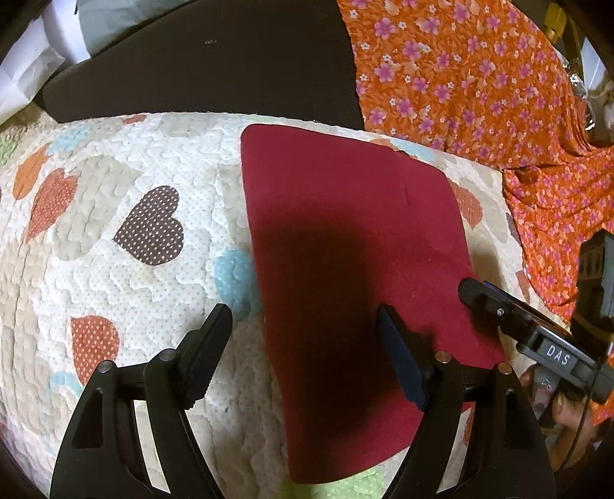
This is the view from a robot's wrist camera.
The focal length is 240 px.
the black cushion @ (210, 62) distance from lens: 0.234 metres
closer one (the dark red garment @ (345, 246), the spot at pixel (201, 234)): The dark red garment @ (345, 246)
